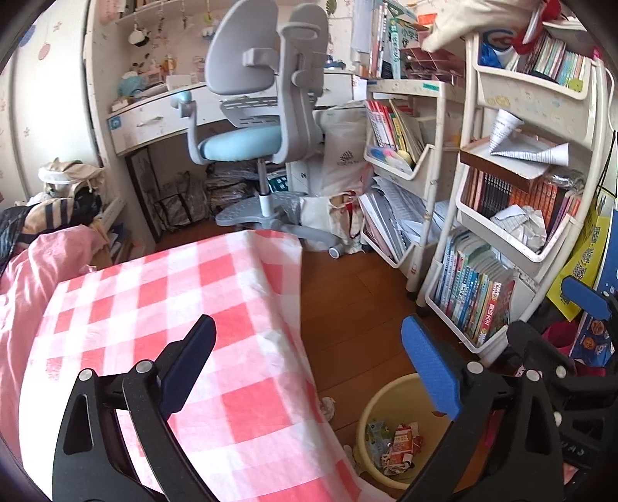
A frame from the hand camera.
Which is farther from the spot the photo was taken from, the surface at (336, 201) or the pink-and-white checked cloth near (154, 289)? the surface at (336, 201)
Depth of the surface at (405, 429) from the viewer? 41.8 cm
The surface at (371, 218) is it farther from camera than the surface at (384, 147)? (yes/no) yes
